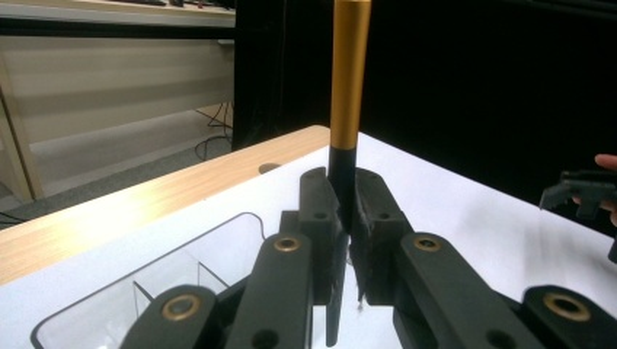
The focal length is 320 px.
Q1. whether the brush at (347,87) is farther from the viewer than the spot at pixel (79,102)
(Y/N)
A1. N

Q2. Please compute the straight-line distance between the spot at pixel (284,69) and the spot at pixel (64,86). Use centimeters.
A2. 88.2cm

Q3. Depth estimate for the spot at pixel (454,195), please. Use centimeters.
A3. 51.9cm

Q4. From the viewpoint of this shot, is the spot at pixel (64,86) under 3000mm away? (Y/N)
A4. Y

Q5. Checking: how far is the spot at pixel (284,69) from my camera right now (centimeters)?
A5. 150.5cm

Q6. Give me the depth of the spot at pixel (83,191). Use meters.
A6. 1.382m

